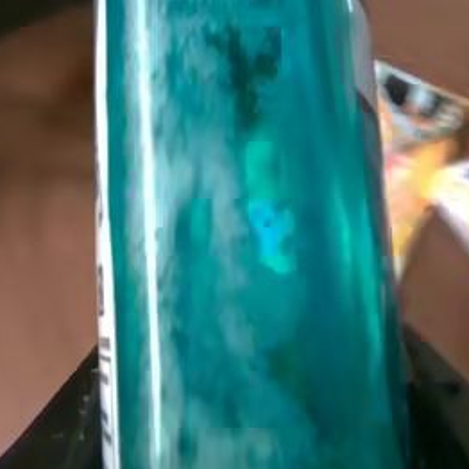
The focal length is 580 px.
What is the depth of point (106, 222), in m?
0.068
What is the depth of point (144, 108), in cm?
6.8
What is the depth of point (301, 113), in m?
0.066
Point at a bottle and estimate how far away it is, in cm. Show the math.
Pixel: (240, 178)
Edges: (99, 182), (380, 173)
Span in the image = √((380 − 99)² + (182 − 173)²) = 281 px
Real span ≈ 3.4 cm
Depth = focal length × real span ÷ span in the image = 580 × 3.4 ÷ 281 = 7.0 cm
